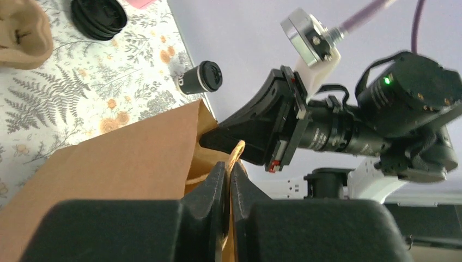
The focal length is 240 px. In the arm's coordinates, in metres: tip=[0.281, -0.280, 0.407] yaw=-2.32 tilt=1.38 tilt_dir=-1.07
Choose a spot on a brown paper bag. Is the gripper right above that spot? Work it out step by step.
Brown paper bag: pixel (137, 163)
Where the gripper would land: (3, 190)
Offset right in the picture ≈ 0.025 m
Offset up in the picture ≈ 0.018 m
Picture right, in the arm's axes = (cos(yaw), sin(yaw)) = (cos(-2.32), sin(-2.32)) = (-0.681, -0.732)
Picture up, in the arm's axes = (-sin(yaw), cos(yaw)) = (0.732, -0.681)
Move = offset right * picture right + offset up * picture up = 0.025 * (-0.681, -0.732) + 0.018 * (0.732, -0.681) = (-0.004, -0.031) m
Goal = tip + move = (0.281, -0.280) + (-0.004, -0.031) = (0.277, -0.311) m
Distance to move = sqrt((-0.004)^2 + (-0.031)^2) = 0.031 m
Lined up (within 0.02 m)? 0.031 >= 0.02, so no
